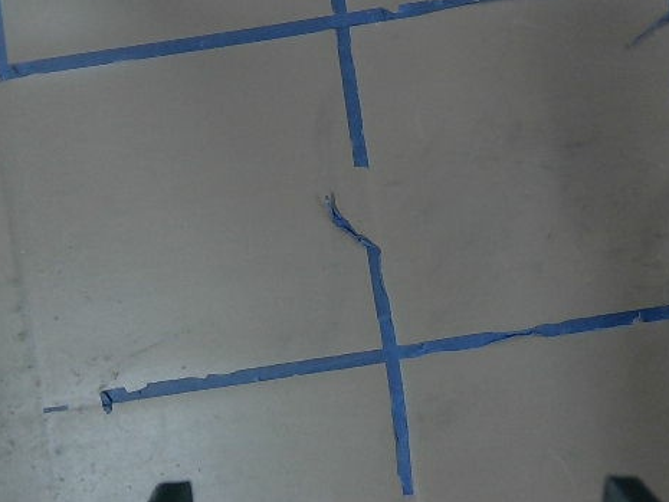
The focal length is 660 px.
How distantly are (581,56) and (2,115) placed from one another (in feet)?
1.35

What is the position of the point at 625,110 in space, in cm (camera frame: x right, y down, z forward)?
(20.6, -10.0, 46.6)

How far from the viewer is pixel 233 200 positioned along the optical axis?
0.47m

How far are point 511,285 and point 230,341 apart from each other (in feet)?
0.67

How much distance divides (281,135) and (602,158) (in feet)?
0.75

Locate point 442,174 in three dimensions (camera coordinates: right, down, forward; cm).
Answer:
(7.6, -5.4, 46.9)

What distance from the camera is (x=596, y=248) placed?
0.47 metres

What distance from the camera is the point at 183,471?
47.6 centimetres

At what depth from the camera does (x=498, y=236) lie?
18.47 inches

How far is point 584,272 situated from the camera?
0.47 meters

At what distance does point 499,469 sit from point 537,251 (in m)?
0.16

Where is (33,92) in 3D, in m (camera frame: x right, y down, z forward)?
(-0.212, -0.112, 0.474)

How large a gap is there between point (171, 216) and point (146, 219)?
0.060 ft

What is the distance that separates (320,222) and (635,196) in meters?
0.22

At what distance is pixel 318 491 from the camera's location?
0.47 meters

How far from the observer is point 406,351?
0.47 metres

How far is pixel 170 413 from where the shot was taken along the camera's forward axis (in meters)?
0.47

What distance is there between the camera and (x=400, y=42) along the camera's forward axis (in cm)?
46.8
